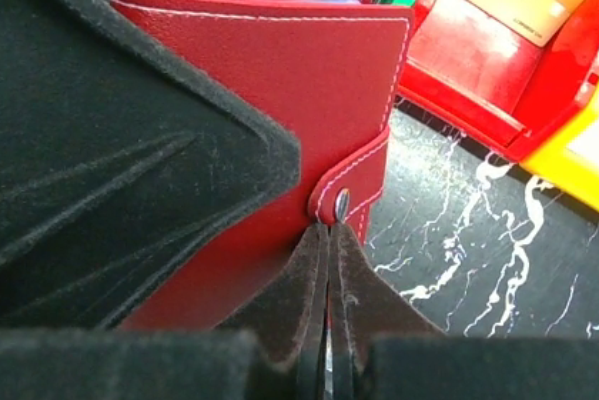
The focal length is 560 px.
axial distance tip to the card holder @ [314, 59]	0.018 metres
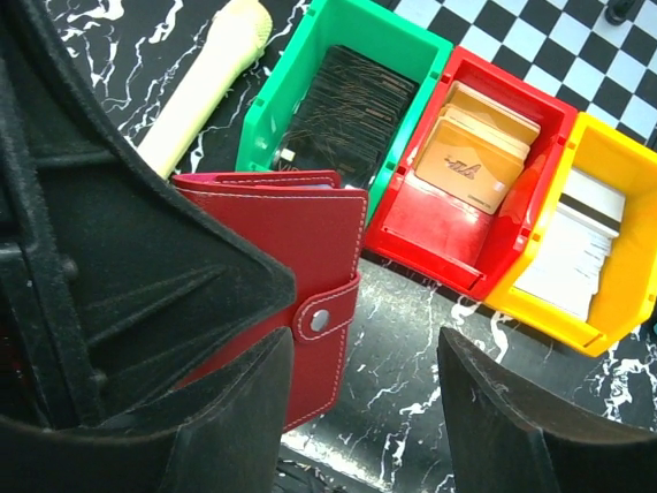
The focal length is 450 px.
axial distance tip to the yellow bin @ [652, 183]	0.256 metres
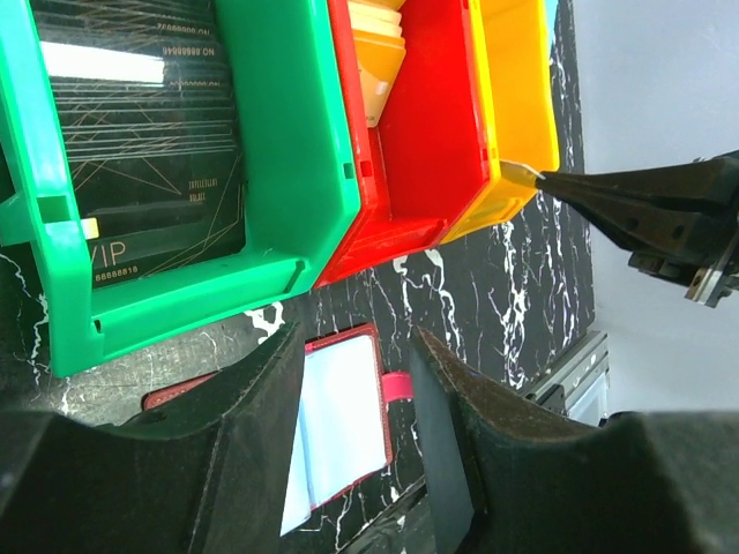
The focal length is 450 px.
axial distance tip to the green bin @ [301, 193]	0.084 metres
